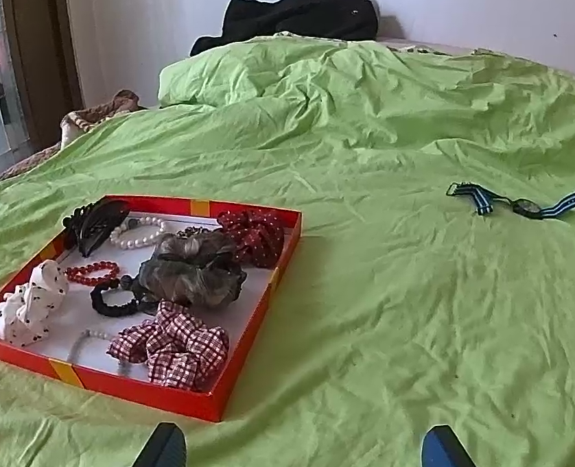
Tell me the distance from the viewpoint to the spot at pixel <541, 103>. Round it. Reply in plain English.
The depth is 0.58 metres.
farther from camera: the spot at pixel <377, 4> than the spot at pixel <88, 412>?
yes
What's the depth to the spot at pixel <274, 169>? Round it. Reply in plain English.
About 0.63 metres.
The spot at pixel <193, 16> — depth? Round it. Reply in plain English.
Depth: 1.07 metres.
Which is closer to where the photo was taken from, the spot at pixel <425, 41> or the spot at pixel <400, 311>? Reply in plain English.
the spot at pixel <400, 311>
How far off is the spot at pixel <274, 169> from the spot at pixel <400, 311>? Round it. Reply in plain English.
It's about 0.34 metres.
